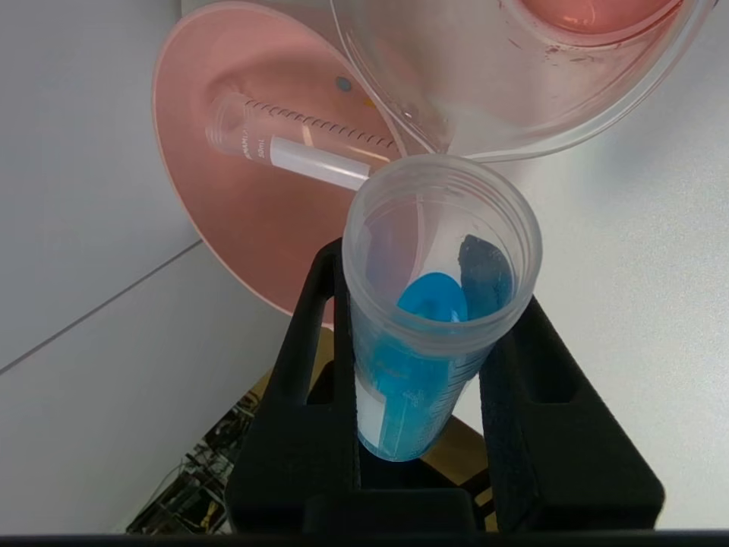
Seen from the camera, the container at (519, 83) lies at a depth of 207 millimeters.
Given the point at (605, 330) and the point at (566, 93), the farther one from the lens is the point at (605, 330).
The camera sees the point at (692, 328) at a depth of 224 millimeters.
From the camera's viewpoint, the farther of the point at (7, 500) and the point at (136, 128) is the point at (7, 500).
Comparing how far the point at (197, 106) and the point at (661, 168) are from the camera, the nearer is the point at (661, 168).
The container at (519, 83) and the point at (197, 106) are 154 millimeters apart.
